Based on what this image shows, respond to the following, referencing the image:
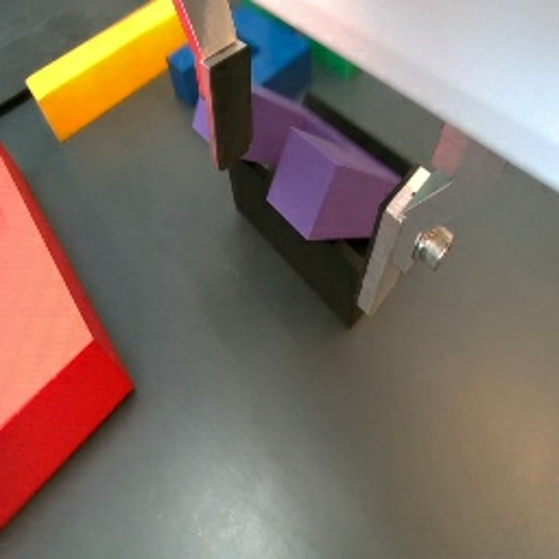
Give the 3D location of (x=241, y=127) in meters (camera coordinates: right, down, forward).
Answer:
(-0.015, -0.055, 0.163)

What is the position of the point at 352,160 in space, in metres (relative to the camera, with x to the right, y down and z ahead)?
(0.042, -0.048, 0.180)

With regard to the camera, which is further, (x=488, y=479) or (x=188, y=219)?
(x=188, y=219)

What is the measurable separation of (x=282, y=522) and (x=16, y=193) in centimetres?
23.0

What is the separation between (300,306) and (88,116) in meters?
0.272

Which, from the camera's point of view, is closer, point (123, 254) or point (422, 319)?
point (422, 319)

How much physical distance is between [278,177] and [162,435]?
131 millimetres

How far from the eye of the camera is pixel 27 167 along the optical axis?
0.325 m

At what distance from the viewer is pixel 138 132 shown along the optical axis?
0.333 meters

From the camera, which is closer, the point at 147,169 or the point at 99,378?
the point at 99,378

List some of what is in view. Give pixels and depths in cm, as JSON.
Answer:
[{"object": "dark fixture", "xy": [324, 271], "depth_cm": 21.0}]

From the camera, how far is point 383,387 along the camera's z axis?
0.663 feet

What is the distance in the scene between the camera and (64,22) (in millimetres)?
384

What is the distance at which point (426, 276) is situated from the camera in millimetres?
232

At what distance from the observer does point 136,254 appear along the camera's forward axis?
0.265 meters

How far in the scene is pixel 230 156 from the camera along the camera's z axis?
16.4cm

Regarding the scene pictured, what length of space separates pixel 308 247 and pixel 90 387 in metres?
0.138

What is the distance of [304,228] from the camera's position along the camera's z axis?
0.165 meters
